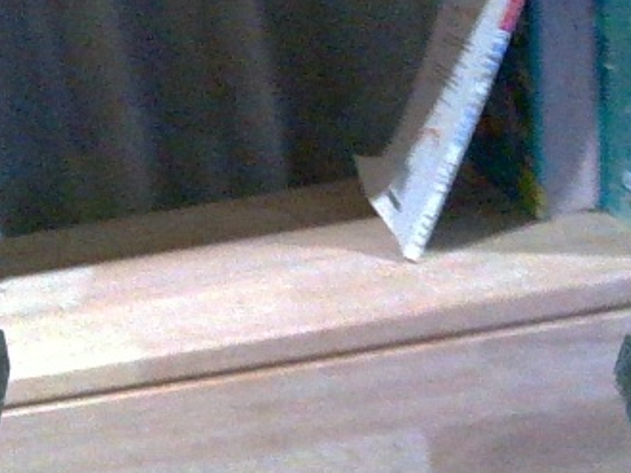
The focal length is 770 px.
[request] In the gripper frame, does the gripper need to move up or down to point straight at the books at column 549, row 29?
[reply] The gripper should go down.
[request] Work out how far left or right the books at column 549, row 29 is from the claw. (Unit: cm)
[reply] Just about 17.9 centimetres to the right.
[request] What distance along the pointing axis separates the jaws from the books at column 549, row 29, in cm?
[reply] About 37.3 centimetres along the axis.
